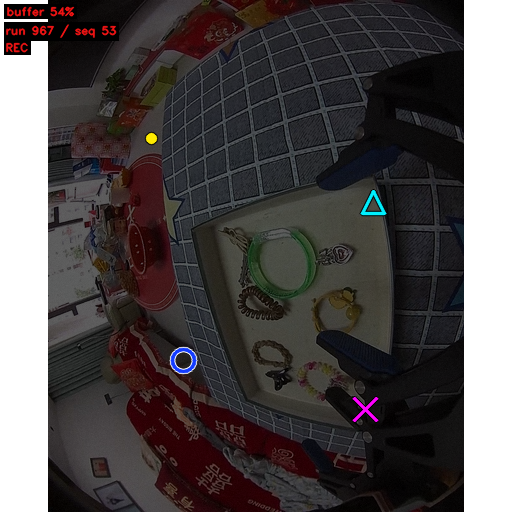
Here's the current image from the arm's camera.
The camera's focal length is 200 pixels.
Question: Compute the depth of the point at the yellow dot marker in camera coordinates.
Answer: 127 cm

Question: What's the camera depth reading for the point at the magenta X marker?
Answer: 11 cm

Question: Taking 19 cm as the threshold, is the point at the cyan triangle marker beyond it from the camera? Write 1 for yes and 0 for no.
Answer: 0

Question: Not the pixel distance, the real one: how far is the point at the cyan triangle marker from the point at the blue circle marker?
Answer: 154 cm

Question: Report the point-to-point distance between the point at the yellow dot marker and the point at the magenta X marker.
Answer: 200 cm

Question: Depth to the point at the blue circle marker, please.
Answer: 125 cm

